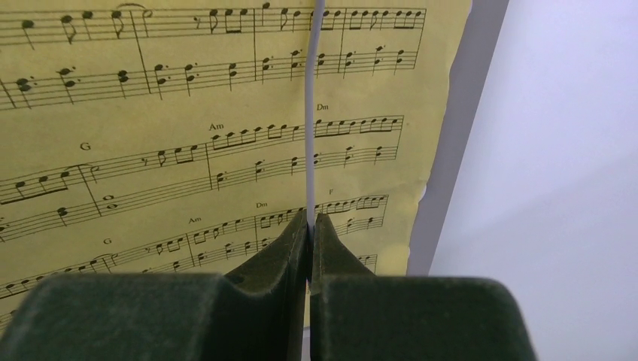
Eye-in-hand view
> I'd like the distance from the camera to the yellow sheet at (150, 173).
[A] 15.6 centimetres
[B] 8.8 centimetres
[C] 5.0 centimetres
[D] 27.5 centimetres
A
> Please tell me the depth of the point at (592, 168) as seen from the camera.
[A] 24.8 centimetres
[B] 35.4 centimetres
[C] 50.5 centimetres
B
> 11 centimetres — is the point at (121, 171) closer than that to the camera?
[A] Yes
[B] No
B
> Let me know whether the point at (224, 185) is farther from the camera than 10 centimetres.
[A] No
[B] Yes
B
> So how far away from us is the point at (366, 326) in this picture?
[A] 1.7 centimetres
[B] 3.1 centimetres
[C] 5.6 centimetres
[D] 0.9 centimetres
B
